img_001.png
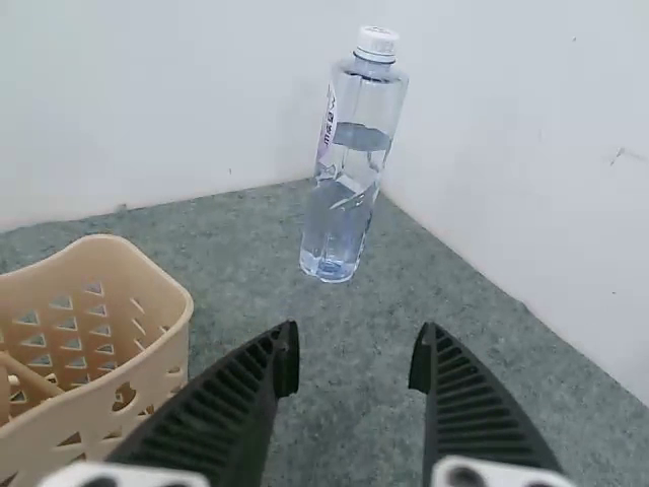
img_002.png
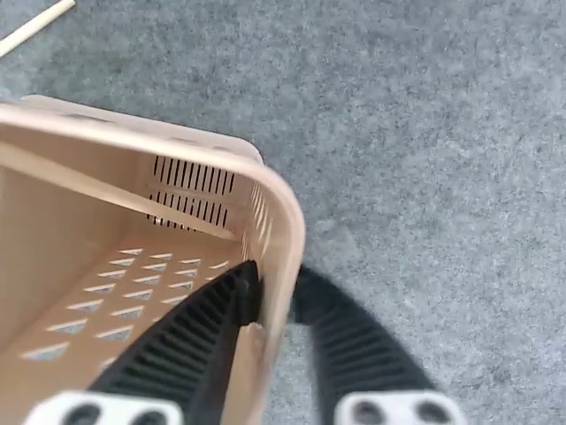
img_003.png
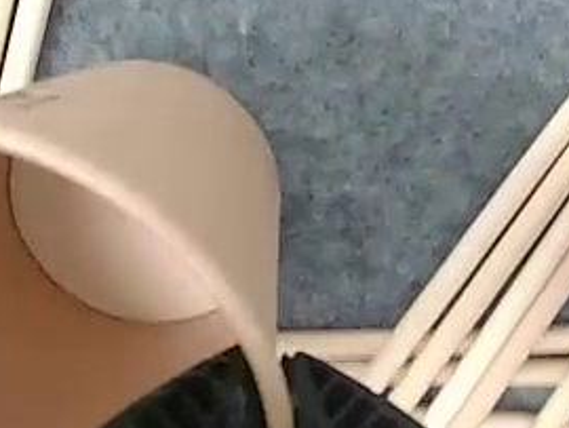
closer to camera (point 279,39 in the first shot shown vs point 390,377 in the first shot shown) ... Point 390,377 in the first shot shown
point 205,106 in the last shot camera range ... 0.17 m
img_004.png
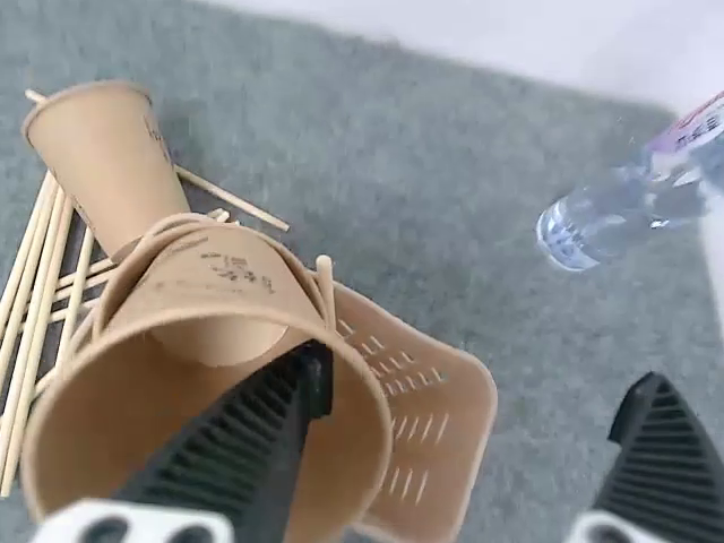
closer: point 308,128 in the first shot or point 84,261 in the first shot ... Point 84,261 in the first shot
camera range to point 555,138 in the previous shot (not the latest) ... 0.19 m
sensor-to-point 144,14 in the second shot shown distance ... 0.23 m
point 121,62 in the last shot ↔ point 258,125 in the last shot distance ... 0.11 m
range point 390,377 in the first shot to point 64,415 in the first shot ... 0.25 m
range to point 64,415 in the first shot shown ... 0.18 m
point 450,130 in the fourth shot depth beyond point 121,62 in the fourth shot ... 0.07 m
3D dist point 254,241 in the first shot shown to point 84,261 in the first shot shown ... 0.23 m
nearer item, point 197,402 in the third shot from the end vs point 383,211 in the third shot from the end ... Point 197,402 in the third shot from the end
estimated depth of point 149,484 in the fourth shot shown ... 0.08 m
